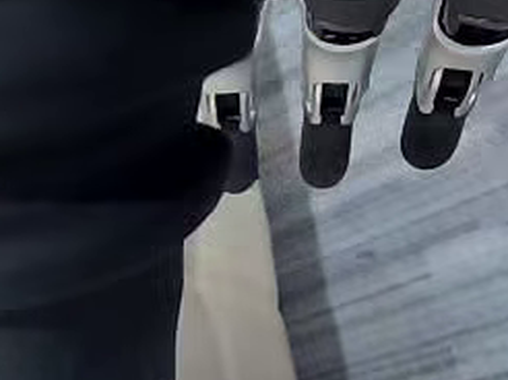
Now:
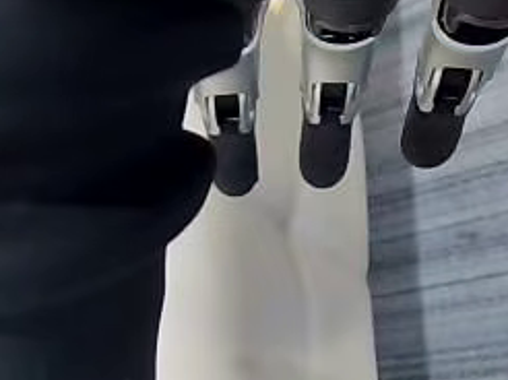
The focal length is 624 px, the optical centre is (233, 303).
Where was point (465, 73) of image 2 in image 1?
on the gripper
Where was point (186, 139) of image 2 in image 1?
on the gripper
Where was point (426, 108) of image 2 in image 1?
on the gripper
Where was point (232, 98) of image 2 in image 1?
on the gripper
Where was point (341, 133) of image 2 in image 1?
on the gripper
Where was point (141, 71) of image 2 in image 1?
on the gripper
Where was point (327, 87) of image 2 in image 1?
on the gripper
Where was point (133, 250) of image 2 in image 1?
on the gripper
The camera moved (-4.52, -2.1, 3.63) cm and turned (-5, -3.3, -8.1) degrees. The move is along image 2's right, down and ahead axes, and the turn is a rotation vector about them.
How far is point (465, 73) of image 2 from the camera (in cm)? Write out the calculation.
In image 1: it moves with the camera, so can't triangulate
Depth ≈ 14.3 cm
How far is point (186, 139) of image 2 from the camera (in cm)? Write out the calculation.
In image 1: it moves with the camera, so can't triangulate
Depth ≈ 6.5 cm
